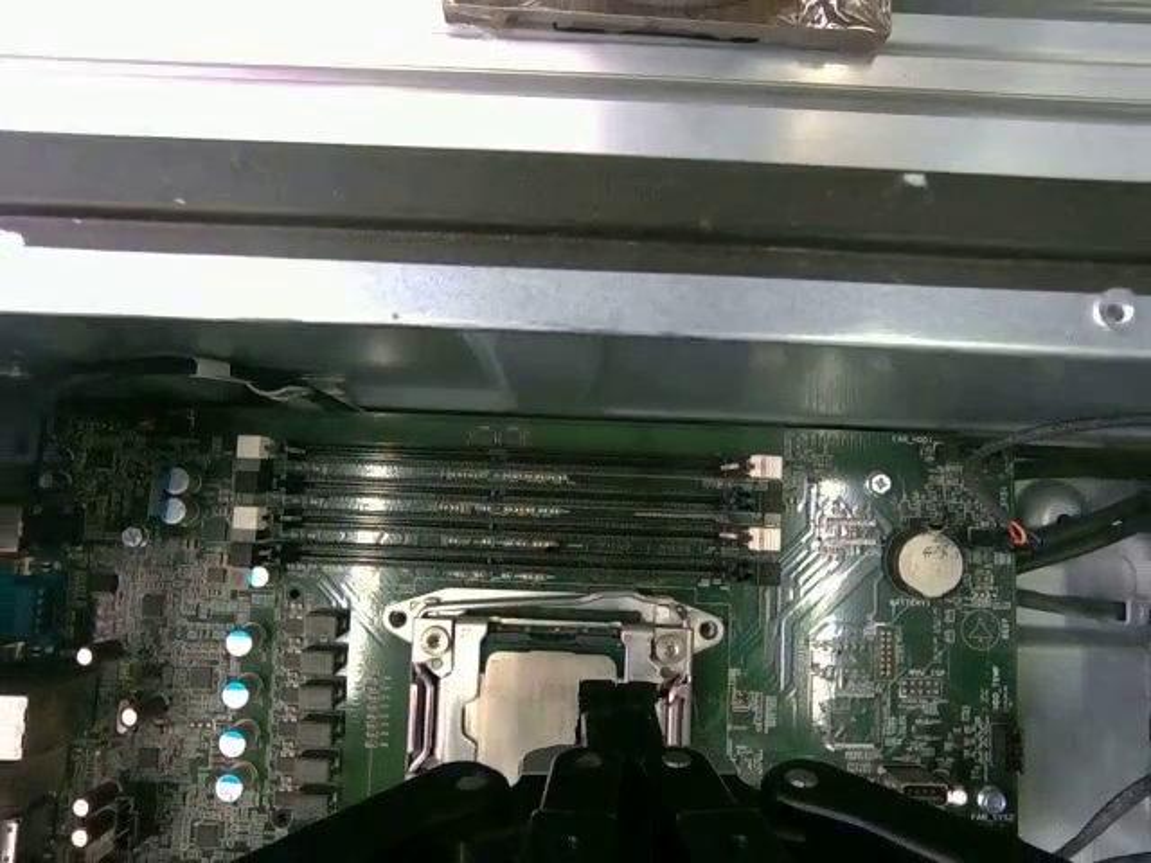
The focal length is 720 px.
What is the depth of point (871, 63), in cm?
25.9
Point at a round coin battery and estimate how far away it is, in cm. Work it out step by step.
Position in the image: (925, 563)
Edge pixels: (885, 563), (964, 563)
Size in pixels = 964 - 885 = 79 px
True size ≈ 2.3 cm
Distance from the camera = focal length · true size / size in pixels = 720 · 2.3 / 79 = 21.0 cm
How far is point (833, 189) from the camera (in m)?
0.073
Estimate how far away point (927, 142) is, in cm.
25.9
